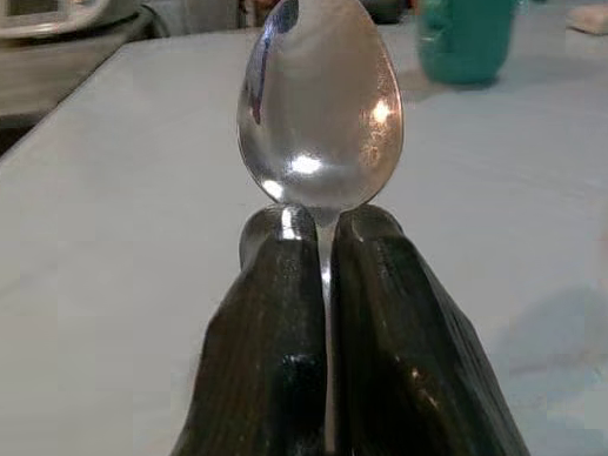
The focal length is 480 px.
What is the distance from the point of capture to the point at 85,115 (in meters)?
0.436

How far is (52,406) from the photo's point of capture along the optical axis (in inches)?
6.07

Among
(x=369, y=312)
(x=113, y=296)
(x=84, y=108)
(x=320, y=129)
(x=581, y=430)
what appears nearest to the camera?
(x=369, y=312)

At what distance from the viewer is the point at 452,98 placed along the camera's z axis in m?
0.379

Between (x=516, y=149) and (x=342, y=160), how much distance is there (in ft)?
0.692

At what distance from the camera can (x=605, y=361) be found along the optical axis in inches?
6.08

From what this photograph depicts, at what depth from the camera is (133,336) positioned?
179 millimetres

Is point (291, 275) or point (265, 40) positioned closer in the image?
point (291, 275)

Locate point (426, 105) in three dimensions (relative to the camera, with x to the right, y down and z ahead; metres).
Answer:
(0.095, -0.096, 0.371)

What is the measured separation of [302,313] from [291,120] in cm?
6.4

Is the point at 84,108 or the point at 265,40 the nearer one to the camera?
the point at 265,40

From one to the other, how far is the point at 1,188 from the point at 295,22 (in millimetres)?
285

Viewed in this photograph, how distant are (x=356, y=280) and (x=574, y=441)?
0.102m

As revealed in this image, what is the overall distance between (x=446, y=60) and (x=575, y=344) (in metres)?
0.273

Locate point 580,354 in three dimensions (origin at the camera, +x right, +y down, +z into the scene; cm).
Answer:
(8.8, 4.0, 15.7)

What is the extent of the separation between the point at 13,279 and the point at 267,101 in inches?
6.76

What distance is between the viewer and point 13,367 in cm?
17.0

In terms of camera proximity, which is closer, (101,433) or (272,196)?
(272,196)

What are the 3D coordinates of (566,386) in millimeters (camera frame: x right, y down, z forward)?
(79, 47, 148)

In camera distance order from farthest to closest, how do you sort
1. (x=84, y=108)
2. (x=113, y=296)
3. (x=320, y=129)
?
(x=84, y=108) → (x=113, y=296) → (x=320, y=129)

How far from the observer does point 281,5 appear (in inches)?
4.57

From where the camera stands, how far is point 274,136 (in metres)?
0.116

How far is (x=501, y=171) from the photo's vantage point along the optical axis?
26.7 cm
